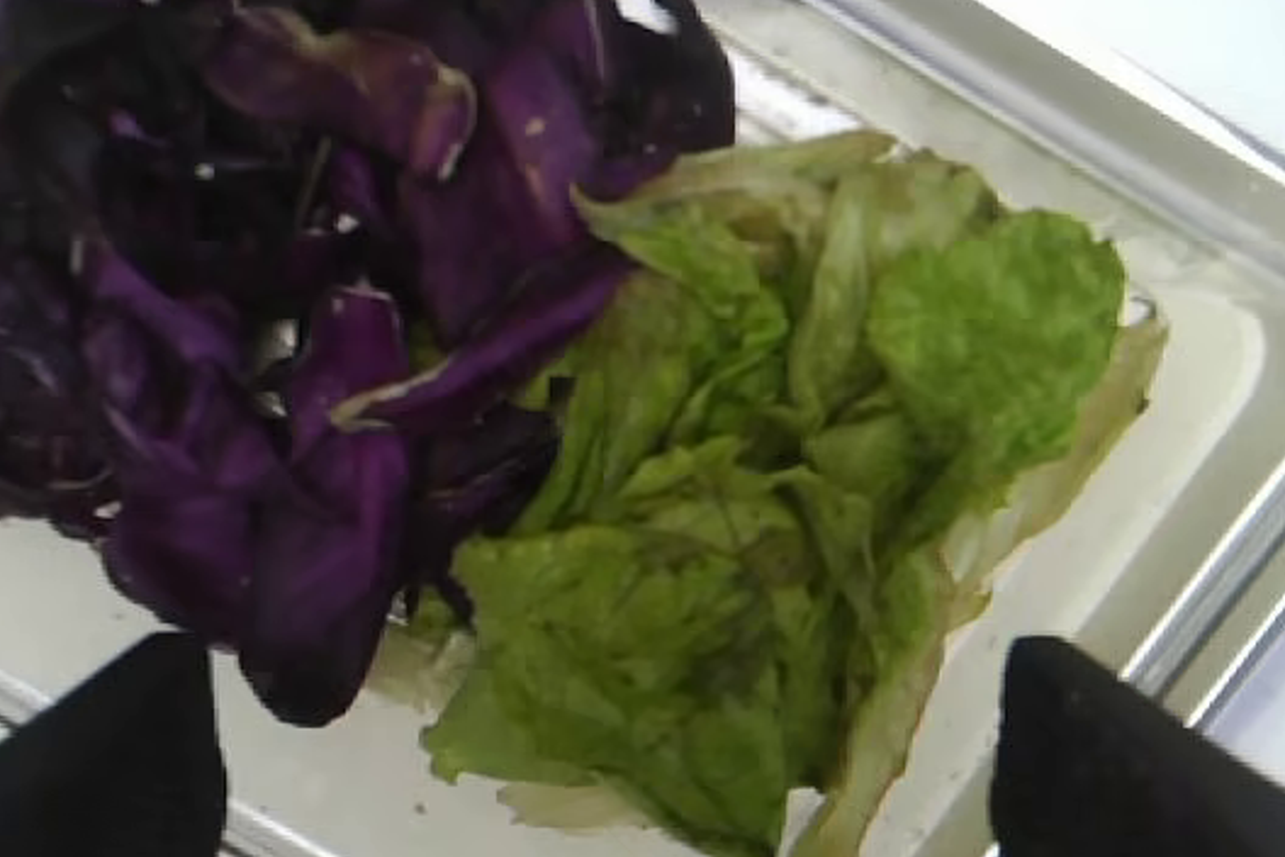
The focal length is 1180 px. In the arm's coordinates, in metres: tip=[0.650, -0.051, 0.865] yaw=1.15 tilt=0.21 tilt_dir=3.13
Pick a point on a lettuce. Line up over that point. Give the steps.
Lettuce: pixel (775, 510)
Spot straight below the gripper: (633, 582)
Offset right in the image ≈ 0.019 m
Offset up in the image ≈ 0.009 m
Image right, in the arm's axes = (cos(yaw), sin(yaw)) = (cos(1.15), sin(1.15)) = (0.408, 0.913)
Image up, in the arm's axes = (-sin(yaw), cos(yaw)) = (-0.913, 0.408)
Move = offset right * image right + offset up * image up = 0.019 * (0.408, 0.913) + 0.009 * (-0.913, 0.408) = (0.000, 0.021) m
Target = tip + move = (0.650, -0.051) + (0.000, 0.021) = (0.650, -0.030) m
Distance to move = sqrt(0.000^2 + 0.021^2) = 0.021 m
Lined up already (within 0.02 m)? 0.021 >= 0.02, so no
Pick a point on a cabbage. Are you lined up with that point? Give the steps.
Cabbage: pixel (242, 266)
Spot straight below the gripper: (633, 582)
Offset right in the image ≈ -0.057 m
Offset up in the image ≈ 0.041 m
Image right, in the arm's axes = (cos(yaw), sin(yaw)) = (cos(1.15), sin(1.15)) = (0.408, 0.913)
Image up, in the arm's axes = (-sin(yaw), cos(yaw)) = (-0.913, 0.408)
Move = offset right * image right + offset up * image up = -0.057 * (0.408, 0.913) + 0.041 * (-0.913, 0.408) = (-0.061, -0.035) m
Target = tip + move = (0.650, -0.051) + (-0.061, -0.035) = (0.589, -0.086) m
Distance to move = sqrt((-0.061)^2 + (-0.035)^2) = 0.070 m
Lined up (within 0.02 m)? 0.070 >= 0.02, so no
